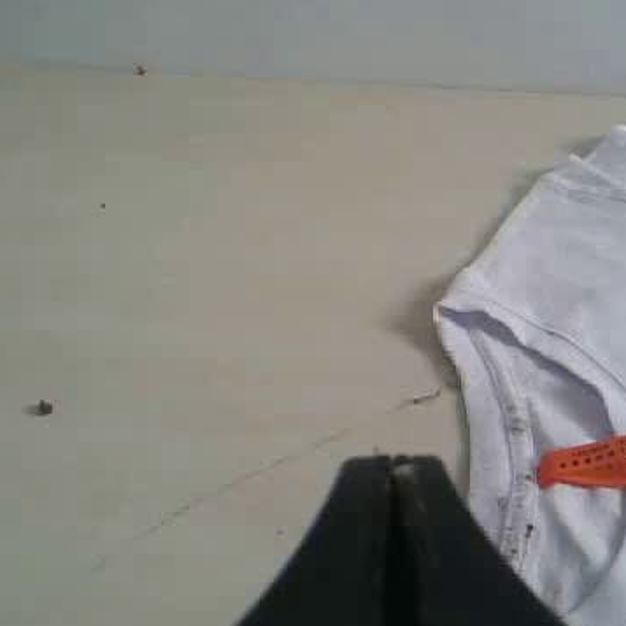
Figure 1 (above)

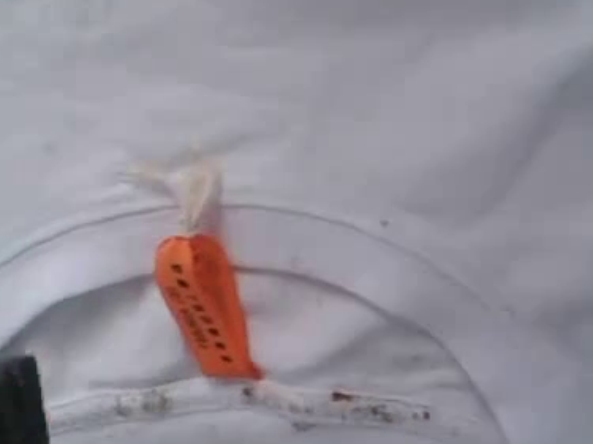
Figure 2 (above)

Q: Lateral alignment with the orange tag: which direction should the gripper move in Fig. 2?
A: left
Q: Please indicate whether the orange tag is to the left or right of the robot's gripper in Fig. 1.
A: right
